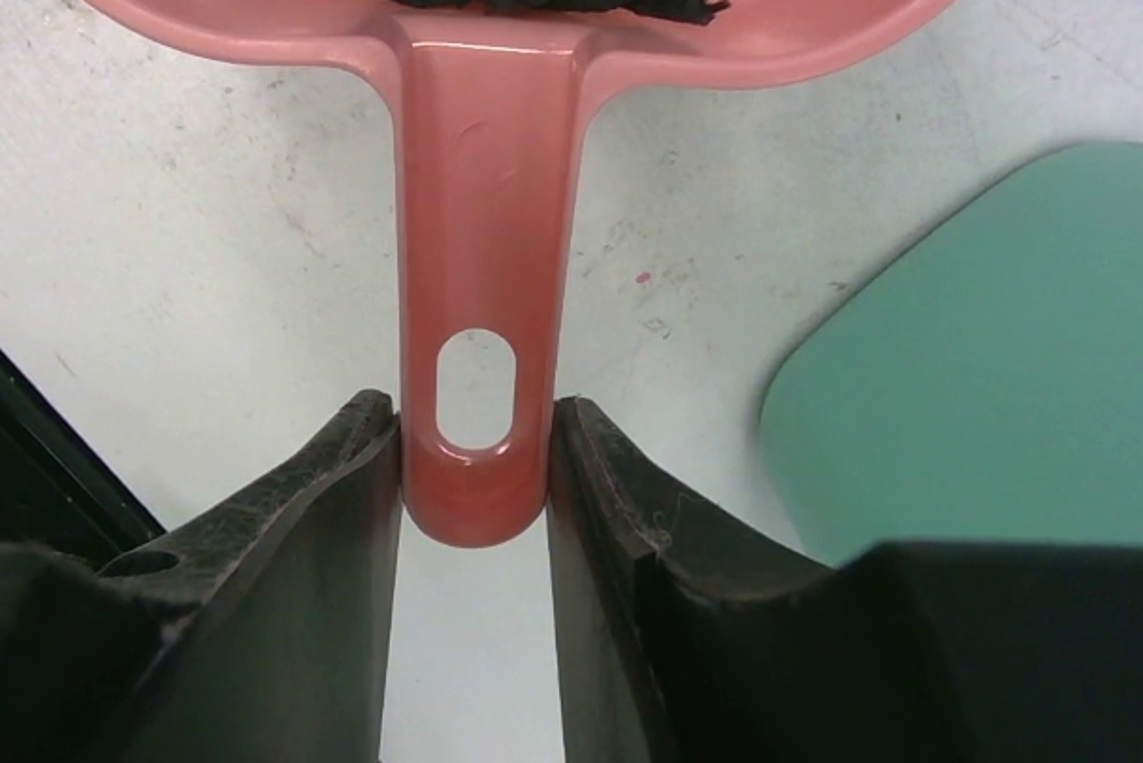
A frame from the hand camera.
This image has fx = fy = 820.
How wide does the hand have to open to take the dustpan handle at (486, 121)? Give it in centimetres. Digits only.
2.4

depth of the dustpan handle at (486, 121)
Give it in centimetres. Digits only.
11.3

